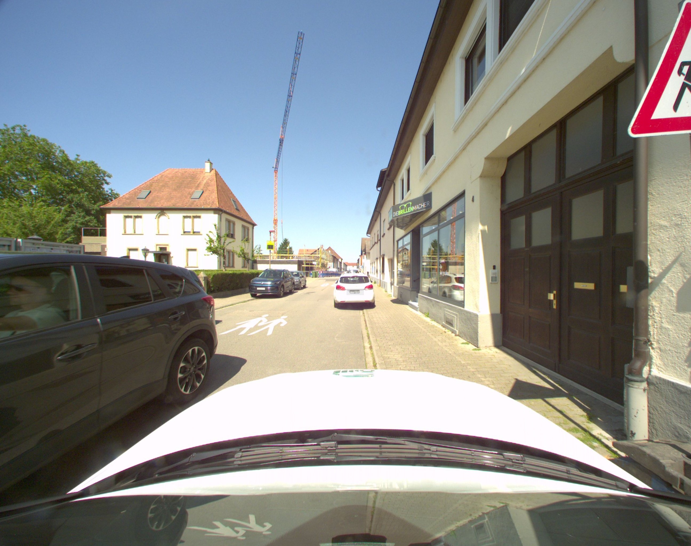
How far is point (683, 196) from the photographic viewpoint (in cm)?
190

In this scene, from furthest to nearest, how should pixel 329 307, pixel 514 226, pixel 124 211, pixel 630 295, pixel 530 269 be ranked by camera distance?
1. pixel 124 211
2. pixel 329 307
3. pixel 514 226
4. pixel 530 269
5. pixel 630 295

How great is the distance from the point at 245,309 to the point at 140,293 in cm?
824

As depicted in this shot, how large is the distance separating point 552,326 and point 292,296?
13754 mm

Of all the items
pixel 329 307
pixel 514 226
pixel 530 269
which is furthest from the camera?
pixel 329 307

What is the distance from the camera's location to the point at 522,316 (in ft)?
14.5

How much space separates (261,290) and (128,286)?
12.4 metres

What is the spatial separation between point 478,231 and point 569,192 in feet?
5.54

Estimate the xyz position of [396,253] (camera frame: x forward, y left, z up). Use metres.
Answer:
(15.08, -2.70, 1.06)

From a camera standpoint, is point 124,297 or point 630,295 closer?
point 630,295

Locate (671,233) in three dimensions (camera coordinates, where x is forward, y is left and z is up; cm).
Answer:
(197, -245, 29)

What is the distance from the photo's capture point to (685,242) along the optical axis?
188cm

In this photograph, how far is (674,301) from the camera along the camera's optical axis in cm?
196

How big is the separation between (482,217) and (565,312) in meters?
2.22

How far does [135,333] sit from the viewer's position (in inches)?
90.8

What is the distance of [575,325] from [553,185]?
73.7 inches

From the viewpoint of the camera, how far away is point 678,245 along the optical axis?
1.92 meters

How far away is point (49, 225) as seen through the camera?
14099mm

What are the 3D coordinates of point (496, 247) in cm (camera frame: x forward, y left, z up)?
(503, -284, 47)

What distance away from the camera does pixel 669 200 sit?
1986 millimetres

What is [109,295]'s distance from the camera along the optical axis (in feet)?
8.74

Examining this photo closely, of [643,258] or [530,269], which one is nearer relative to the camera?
[643,258]

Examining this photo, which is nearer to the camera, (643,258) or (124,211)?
(643,258)
